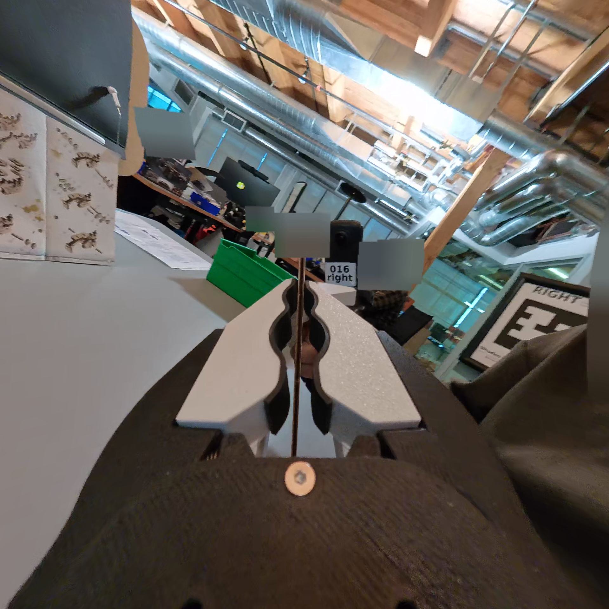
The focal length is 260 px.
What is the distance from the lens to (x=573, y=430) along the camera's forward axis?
0.781ft

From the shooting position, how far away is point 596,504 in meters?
0.18

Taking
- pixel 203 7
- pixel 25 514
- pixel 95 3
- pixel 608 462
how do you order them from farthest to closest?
1. pixel 203 7
2. pixel 95 3
3. pixel 608 462
4. pixel 25 514

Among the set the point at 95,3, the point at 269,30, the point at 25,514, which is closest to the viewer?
the point at 25,514

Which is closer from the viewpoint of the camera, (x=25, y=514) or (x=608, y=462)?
(x=25, y=514)

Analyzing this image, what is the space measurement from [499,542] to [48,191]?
0.46 meters

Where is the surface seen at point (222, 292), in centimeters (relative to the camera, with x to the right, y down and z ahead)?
(-18.7, -2.6, 58.4)

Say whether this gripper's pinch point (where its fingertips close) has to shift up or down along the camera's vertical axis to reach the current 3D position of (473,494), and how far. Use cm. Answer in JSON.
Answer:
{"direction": "down", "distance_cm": 5.3}

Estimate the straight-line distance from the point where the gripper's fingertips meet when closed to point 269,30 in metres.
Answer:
3.71

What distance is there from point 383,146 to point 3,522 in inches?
200.88

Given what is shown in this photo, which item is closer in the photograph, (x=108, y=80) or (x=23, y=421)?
(x=23, y=421)

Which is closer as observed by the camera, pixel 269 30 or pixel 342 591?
pixel 342 591

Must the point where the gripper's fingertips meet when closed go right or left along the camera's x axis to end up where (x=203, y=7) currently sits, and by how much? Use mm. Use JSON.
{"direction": "left", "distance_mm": 1498}

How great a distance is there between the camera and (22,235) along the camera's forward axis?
282mm

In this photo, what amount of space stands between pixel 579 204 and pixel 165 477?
3261 mm

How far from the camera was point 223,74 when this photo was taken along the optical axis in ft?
15.22

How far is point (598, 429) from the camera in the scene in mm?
223

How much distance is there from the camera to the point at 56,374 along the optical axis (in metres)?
0.19

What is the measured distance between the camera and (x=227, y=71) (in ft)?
14.98

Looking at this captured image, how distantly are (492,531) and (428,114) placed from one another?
3199 mm

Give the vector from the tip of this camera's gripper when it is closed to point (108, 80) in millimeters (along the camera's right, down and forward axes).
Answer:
(-278, -304, 210)

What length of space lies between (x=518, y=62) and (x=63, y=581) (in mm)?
3415

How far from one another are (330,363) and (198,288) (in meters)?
0.50

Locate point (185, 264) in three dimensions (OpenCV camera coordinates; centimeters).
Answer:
(-28.7, -9.7, 61.4)

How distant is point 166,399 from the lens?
69 mm

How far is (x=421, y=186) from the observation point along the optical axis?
13.856 feet

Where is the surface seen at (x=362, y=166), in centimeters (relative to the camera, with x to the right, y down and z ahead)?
(108.7, -258.5, 477.0)
